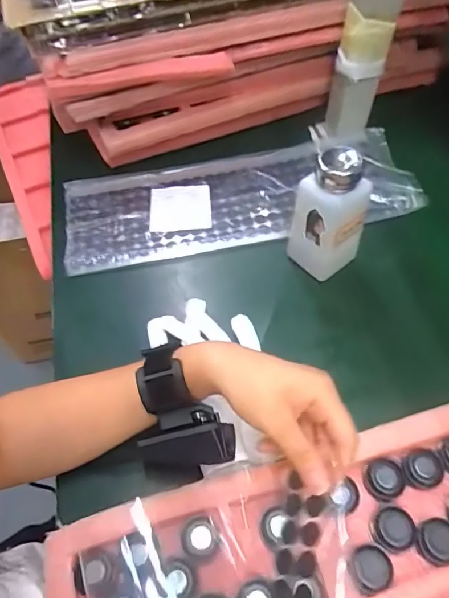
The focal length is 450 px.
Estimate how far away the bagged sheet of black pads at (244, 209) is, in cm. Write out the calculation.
Edges: (65, 237), (414, 175)
Real size ≈ 41.5 cm
Size in pixels = √((414 − 65)² + (237 − 175)²) = 354 px
Depth = focal length × real size / size in pixels = 450 × 41.5 / 354 = 52.8 cm
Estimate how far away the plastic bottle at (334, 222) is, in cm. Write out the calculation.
Edges: (346, 146), (315, 280)
Real size ≈ 13.0 cm
Size in pixels = √((346 − 315)² + (280 − 146)²) = 138 px
Depth = focal length × real size / size in pixels = 450 × 13.0 / 138 = 42.4 cm
